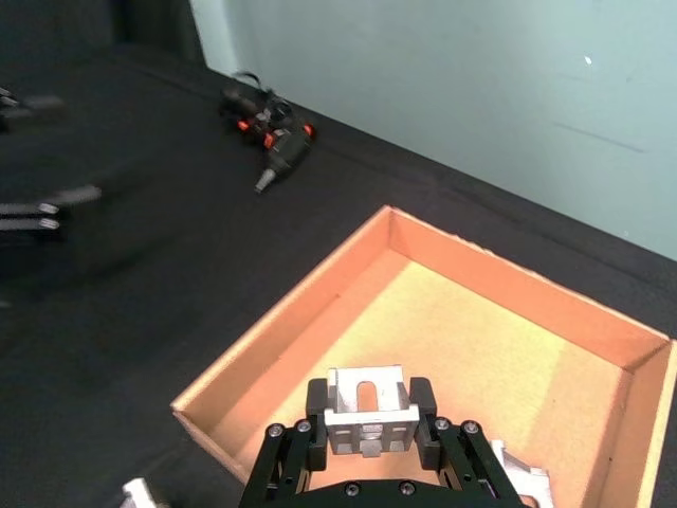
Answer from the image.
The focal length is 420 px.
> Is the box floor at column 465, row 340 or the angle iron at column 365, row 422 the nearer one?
The angle iron.
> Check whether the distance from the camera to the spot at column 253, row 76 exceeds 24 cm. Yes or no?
Yes.
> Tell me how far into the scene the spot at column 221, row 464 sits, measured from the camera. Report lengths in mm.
About 226 mm.
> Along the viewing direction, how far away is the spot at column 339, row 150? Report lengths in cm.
About 44.2 cm.
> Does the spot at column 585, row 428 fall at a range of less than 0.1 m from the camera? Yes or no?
No.
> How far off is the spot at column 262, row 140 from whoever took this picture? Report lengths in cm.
About 43.5 cm.
